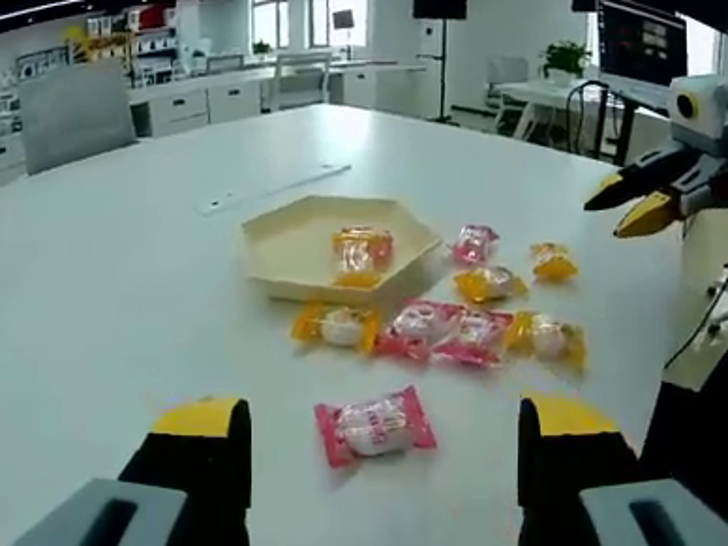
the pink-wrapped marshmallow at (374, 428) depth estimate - 22.6 cm
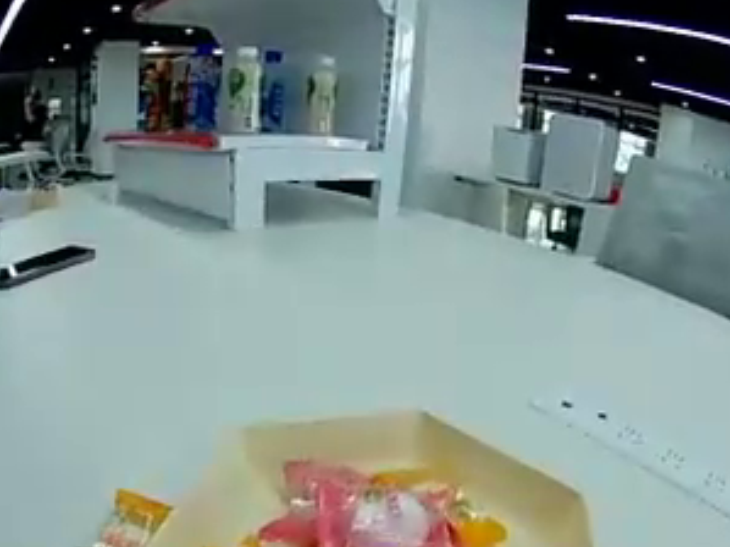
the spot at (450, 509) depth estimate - 22.1 cm
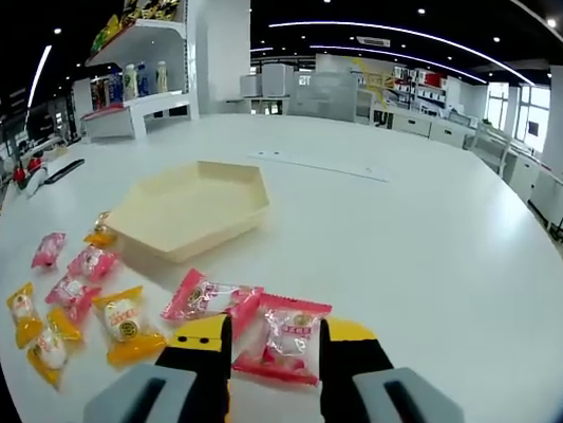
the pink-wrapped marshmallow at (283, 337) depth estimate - 11.9 cm
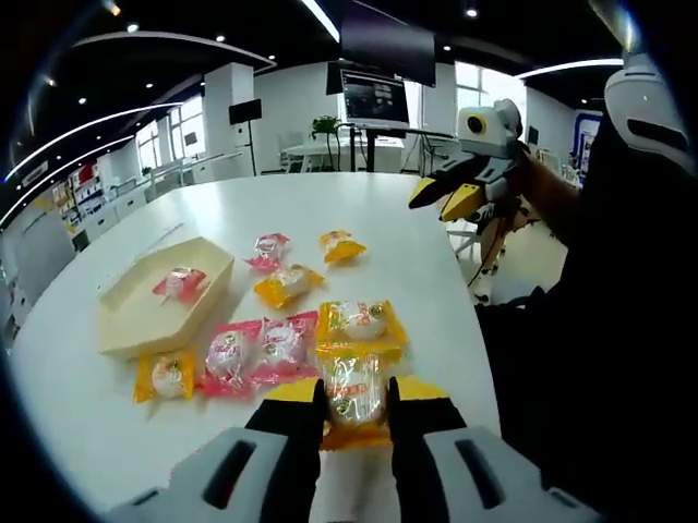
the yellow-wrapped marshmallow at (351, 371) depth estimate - 10.3 cm
